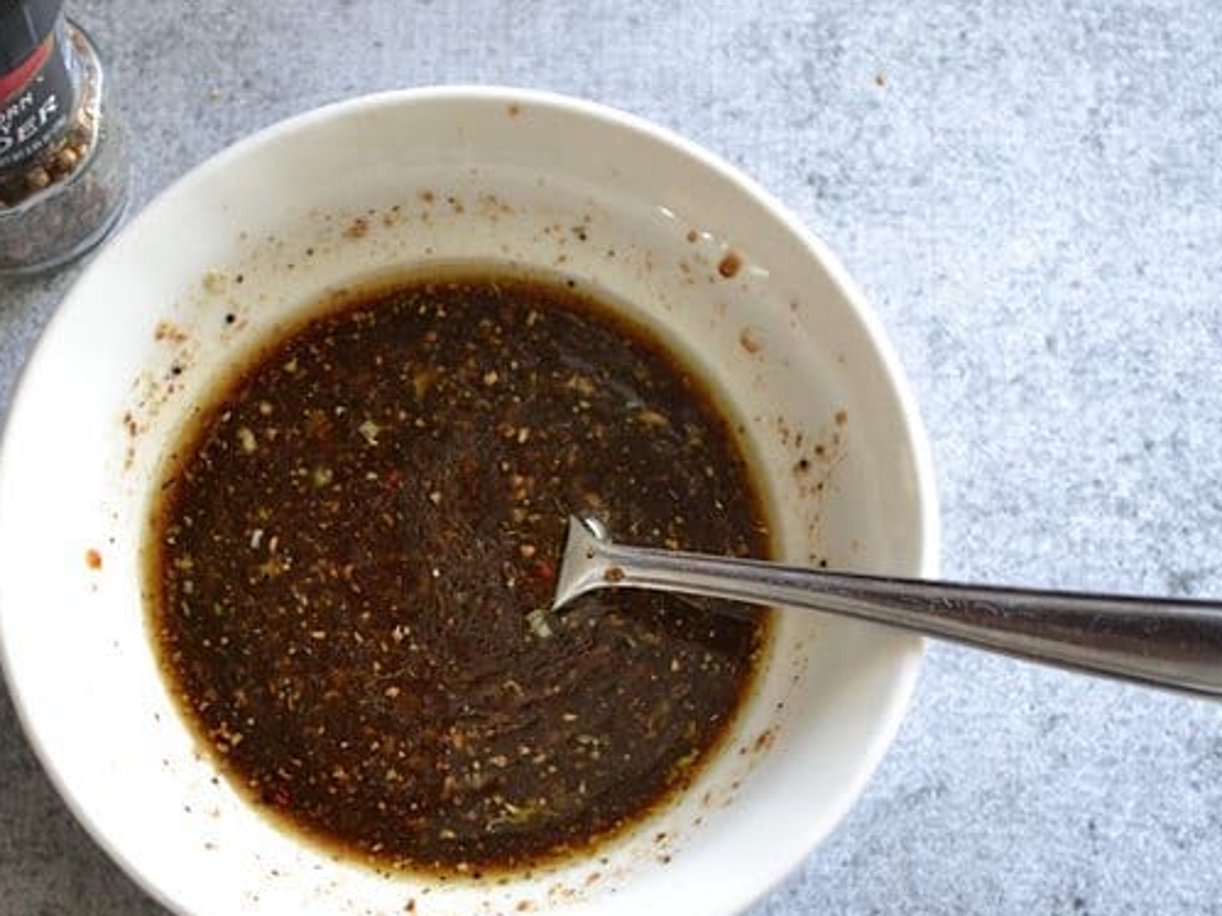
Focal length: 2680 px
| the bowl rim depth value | 45.1 centimeters |
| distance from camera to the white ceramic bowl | 48.3 centimeters |
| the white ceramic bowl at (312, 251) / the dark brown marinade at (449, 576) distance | 6.4 centimeters |
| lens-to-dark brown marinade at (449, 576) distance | 47.7 centimeters |
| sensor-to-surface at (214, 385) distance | 48.5 centimeters |
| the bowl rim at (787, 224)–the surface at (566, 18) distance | 7.3 centimeters |
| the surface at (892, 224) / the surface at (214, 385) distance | 12.9 centimeters |
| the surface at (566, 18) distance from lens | 49.8 centimeters |
